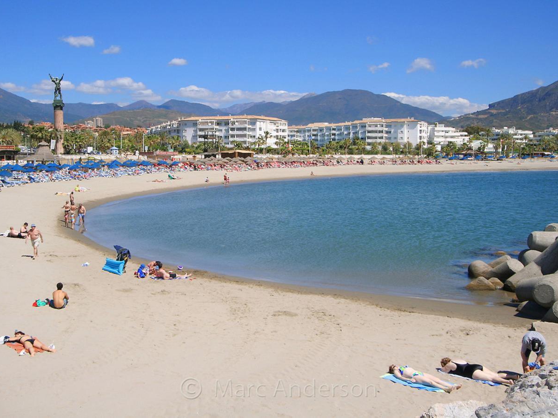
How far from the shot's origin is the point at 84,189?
123 feet

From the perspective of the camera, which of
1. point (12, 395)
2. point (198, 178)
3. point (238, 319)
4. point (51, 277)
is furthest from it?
point (198, 178)

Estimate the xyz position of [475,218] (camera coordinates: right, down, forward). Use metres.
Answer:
(11.74, 0.57, 28.23)

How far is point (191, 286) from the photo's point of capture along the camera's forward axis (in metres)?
12.7

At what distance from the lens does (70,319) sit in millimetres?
9417

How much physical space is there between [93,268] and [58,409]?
28.2 ft

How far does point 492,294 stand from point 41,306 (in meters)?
11.1

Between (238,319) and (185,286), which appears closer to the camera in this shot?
(238,319)

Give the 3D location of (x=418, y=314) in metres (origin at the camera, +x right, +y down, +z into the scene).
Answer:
(3.17, 2.40, 10.79)

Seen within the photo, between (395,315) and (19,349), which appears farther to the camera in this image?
(395,315)

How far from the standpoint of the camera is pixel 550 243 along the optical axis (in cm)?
1424

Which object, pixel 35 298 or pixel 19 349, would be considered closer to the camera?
pixel 19 349

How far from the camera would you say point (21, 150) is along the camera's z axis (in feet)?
256

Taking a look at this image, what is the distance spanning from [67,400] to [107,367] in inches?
41.0

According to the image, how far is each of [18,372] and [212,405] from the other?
3.08m

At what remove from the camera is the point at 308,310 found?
1081 centimetres

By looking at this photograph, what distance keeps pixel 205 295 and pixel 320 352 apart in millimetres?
4528

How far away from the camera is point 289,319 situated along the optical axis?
10.0 m

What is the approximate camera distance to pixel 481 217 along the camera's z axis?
28.6 meters

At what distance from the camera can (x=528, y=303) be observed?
36.5ft

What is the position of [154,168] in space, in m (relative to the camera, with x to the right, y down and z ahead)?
(-15.61, -5.03, 59.17)

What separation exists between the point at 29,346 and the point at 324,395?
481 cm

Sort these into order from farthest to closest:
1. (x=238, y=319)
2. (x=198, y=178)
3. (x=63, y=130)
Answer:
(x=63, y=130) > (x=198, y=178) > (x=238, y=319)
